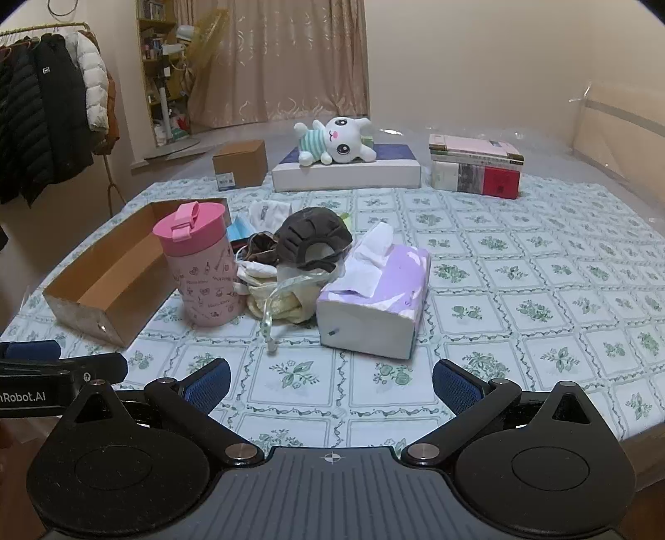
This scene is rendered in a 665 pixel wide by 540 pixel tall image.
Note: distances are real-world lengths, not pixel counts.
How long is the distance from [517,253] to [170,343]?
54.5 cm

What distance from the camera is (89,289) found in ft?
1.493

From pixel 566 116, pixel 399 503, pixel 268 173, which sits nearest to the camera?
pixel 399 503

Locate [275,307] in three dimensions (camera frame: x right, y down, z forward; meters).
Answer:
(-0.064, 0.024, 0.357)

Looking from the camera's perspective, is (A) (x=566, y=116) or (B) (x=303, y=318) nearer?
(B) (x=303, y=318)

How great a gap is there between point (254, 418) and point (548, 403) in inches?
10.30

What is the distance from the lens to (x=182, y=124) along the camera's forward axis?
197.5 centimetres

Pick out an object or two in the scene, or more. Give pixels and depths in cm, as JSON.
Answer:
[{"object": "white plush bunny", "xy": [336, 141], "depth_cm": 67.0}, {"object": "pink lidded cup", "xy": [200, 270], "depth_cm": 33.7}, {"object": "dark brown cap", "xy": [312, 241], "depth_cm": 35.3}, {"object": "open cardboard box", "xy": [113, 273], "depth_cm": 49.3}, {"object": "small carton", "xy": [241, 167], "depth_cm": 76.5}, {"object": "tablecloth", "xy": [540, 270], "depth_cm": 41.2}]

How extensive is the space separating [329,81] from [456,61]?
102.9 cm

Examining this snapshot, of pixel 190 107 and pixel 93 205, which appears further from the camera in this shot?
pixel 190 107

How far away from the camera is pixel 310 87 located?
1927 mm

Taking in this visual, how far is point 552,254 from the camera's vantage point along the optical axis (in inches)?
17.35

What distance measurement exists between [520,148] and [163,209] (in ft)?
4.609

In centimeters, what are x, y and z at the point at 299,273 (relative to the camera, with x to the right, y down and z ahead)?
(-3.4, -1.5, 33.8)

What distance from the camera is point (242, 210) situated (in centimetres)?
66.6

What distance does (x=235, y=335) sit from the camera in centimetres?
36.3

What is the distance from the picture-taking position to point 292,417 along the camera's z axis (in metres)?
0.271

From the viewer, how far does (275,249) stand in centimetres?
38.7
